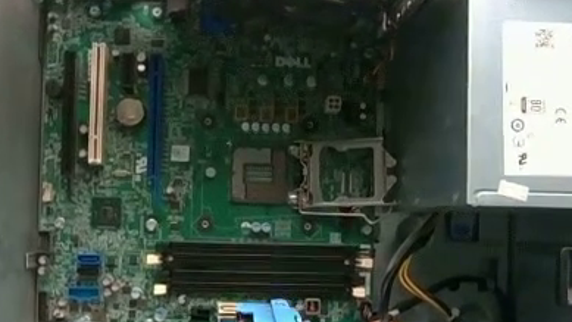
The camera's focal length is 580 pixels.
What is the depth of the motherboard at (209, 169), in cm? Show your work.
Physical size ≈ 25.0 cm
Endpoints: (41, 164), (391, 175)
Size in pixels = sqrt((391 - 41)^2 + (175 - 164)^2) = 350 px
Depth = focal length * physical size / size in pixels = 580 * 25.0 / 350 = 41.4 cm
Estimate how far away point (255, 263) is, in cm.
42.2
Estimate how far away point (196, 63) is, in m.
0.43
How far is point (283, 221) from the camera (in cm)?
42.8
